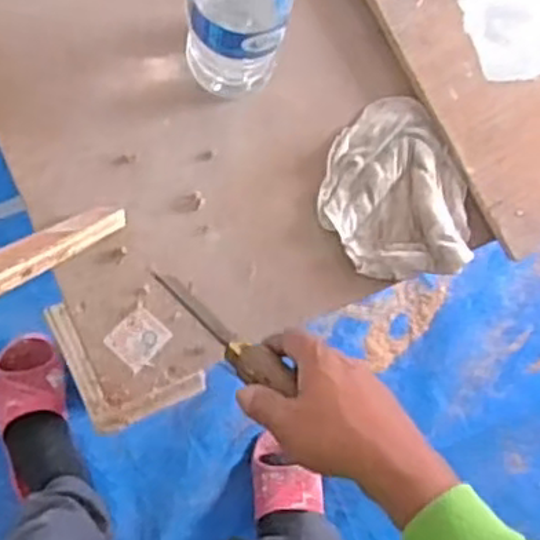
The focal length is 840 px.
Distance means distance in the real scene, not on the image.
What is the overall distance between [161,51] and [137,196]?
0.132 metres

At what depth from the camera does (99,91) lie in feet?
2.458

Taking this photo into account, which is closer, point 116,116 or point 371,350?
point 116,116

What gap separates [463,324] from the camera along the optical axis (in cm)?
148.9

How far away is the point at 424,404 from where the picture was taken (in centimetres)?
145.8

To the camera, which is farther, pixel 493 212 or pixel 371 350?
pixel 371 350

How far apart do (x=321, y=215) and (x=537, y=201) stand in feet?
0.649

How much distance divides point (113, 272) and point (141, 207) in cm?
6.1

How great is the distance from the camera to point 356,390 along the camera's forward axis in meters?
0.508

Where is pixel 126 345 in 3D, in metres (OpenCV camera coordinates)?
(-0.123, 0.065, 0.735)

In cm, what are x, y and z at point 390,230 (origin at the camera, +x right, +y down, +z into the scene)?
(10.8, -3.5, 74.9)

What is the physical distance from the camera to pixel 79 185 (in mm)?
742

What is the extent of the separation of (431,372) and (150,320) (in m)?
0.841

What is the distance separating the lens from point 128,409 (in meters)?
0.728

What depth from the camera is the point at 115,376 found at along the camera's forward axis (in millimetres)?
733

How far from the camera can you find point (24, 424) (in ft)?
4.443

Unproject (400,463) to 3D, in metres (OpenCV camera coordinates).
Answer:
(0.073, 0.108, 0.466)

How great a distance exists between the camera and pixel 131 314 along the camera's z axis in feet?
2.416

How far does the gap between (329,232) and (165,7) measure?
24.6cm

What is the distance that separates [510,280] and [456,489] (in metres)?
1.119
